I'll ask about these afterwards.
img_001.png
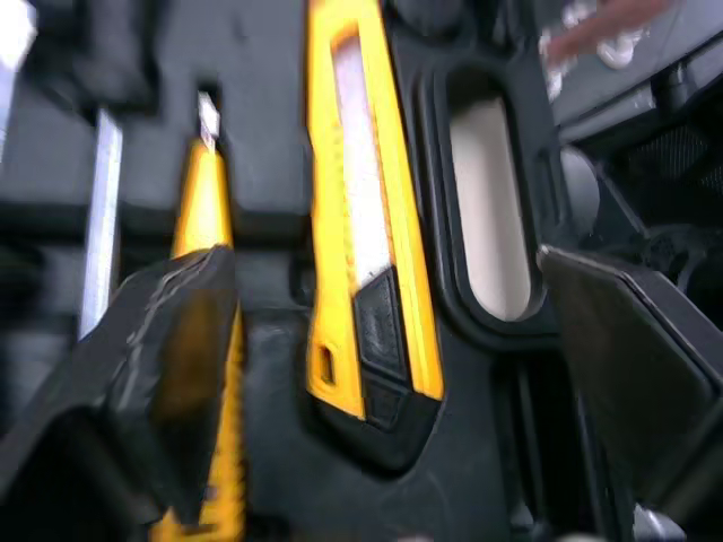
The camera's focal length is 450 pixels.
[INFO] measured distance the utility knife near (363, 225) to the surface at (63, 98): 8 centimetres.
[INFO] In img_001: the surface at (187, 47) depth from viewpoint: 13 centimetres.
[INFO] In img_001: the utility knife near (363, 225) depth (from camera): 12 centimetres.
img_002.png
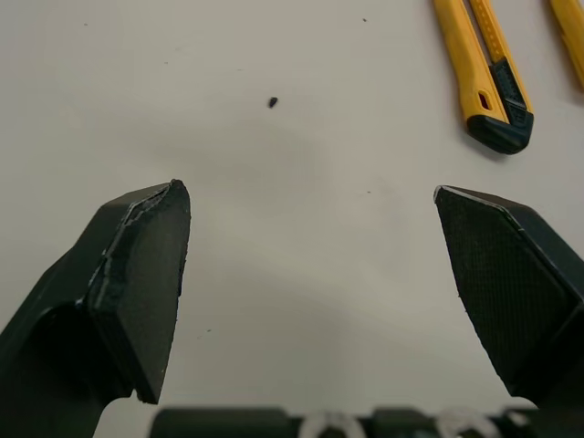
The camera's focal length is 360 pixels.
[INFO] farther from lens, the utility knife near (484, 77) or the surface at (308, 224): The utility knife near (484, 77).
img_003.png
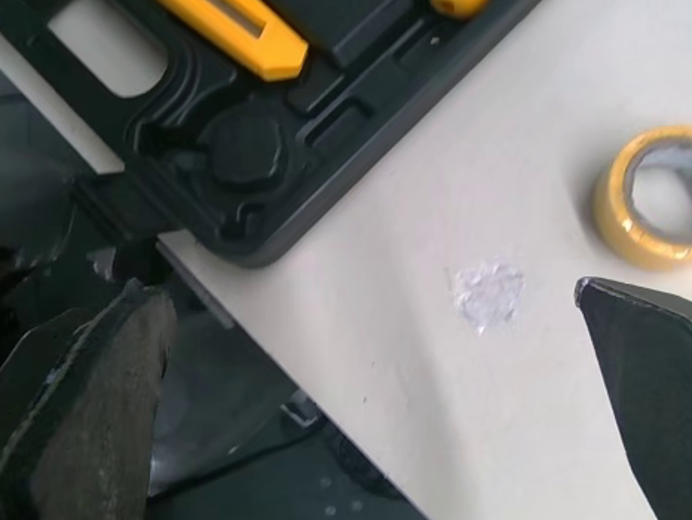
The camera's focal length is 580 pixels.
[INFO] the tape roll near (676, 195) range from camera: 19 centimetres.
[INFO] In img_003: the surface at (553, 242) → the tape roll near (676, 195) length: 4 centimetres.
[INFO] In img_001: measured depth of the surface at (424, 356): 11 centimetres.
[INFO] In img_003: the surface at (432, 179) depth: 20 centimetres.
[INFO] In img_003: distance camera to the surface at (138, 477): 8 centimetres.
